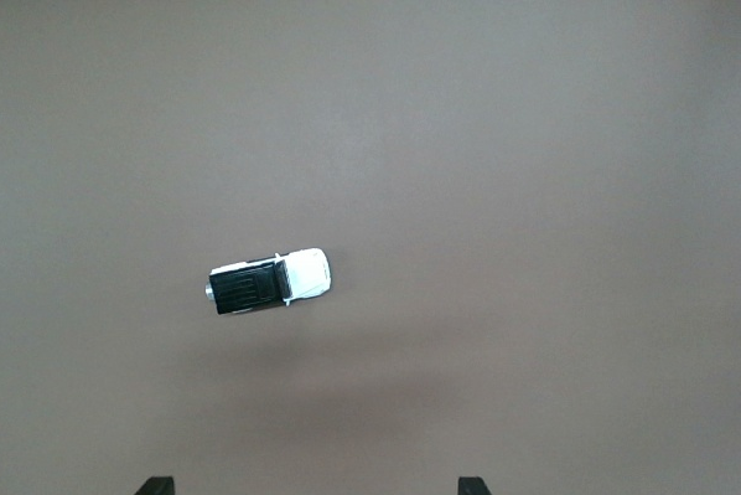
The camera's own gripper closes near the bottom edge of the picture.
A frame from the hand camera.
Next target the jeep near (269, 283): what gripper-frame move gets the fingertips there? No need to be exact. Write numbers in words. Seven centimetres to the left; five centimetres up; thirty-four centimetres forward
